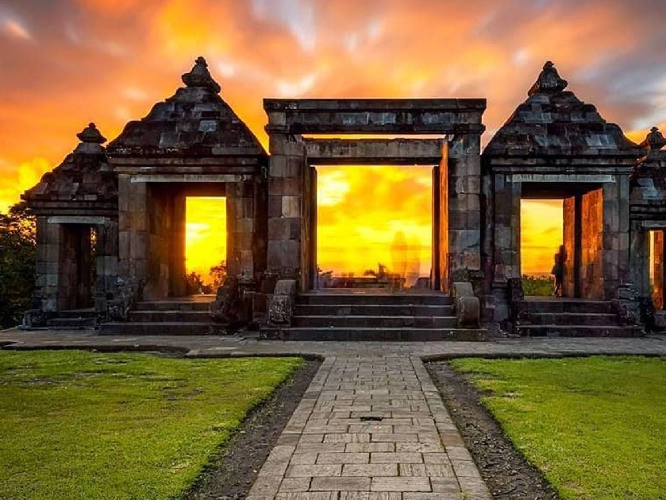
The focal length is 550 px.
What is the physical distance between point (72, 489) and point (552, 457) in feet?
11.6

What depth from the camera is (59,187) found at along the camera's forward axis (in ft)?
59.6

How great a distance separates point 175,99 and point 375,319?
9.13 meters

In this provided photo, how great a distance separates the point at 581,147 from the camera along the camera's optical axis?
15.0 metres

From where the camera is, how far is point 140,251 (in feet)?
53.1

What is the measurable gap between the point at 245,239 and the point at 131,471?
38.6ft

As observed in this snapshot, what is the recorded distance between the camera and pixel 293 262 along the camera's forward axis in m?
14.8

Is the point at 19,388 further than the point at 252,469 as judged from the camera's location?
Yes

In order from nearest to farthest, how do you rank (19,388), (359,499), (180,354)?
1. (359,499)
2. (19,388)
3. (180,354)

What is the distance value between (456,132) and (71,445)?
12.2m

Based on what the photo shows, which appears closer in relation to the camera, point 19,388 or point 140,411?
point 140,411

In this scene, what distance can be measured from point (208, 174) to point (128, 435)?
11.5 m

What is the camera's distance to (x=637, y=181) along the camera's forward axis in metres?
17.2

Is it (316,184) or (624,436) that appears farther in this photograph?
(316,184)

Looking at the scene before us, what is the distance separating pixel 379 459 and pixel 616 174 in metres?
13.6

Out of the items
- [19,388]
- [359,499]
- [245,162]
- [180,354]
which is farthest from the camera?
[245,162]

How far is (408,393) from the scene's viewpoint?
22.3 ft

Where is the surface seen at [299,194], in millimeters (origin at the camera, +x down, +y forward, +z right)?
(-1500, 14923, -879)

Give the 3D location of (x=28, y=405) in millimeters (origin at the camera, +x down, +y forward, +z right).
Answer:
(1728, 6346, -3356)

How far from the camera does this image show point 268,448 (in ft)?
16.5

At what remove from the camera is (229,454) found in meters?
4.83

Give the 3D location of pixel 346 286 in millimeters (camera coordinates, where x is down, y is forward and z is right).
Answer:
(1505, 22559, 581)

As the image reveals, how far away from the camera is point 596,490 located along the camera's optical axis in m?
3.59
